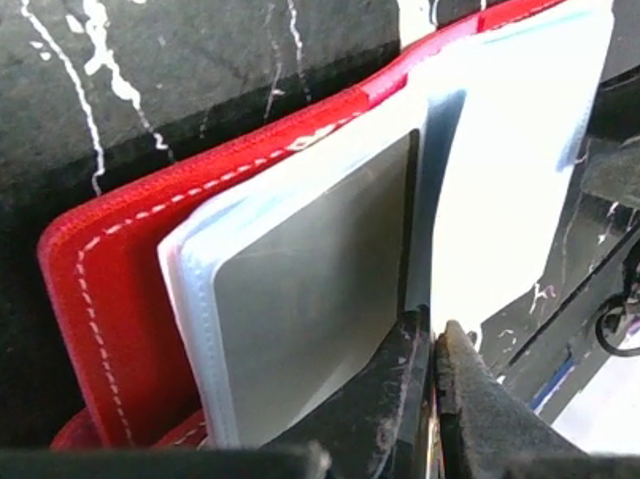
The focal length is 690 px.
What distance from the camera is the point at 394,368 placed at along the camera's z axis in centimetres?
11.0

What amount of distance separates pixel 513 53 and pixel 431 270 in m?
0.055

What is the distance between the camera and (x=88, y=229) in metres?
0.097

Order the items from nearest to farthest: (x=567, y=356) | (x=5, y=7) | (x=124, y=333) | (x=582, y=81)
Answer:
(x=5, y=7), (x=124, y=333), (x=582, y=81), (x=567, y=356)

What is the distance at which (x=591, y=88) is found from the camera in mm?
187

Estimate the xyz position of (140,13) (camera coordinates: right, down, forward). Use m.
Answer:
(-0.023, -0.030, 0.095)

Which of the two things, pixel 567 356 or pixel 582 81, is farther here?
pixel 567 356

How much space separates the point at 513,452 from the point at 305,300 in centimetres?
5.8

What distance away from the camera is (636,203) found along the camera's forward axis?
0.185m

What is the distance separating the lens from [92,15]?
91 millimetres

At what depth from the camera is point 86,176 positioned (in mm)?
101

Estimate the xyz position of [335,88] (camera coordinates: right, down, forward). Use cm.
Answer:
(0.3, -2.8, 12.7)

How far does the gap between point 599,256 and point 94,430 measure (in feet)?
0.865

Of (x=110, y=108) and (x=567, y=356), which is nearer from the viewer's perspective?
(x=110, y=108)

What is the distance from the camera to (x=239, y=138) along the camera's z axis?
0.114 m

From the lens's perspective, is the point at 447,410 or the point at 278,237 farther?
the point at 278,237

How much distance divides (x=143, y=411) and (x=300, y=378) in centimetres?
3.1

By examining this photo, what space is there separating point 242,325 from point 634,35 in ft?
0.585

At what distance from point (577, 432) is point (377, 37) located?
0.421 meters

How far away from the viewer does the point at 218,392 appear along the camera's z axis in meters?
0.115

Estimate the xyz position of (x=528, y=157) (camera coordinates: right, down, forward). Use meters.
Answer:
(0.056, -0.022, 0.180)

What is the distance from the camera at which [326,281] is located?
130 millimetres

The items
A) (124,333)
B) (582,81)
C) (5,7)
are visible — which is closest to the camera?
(5,7)
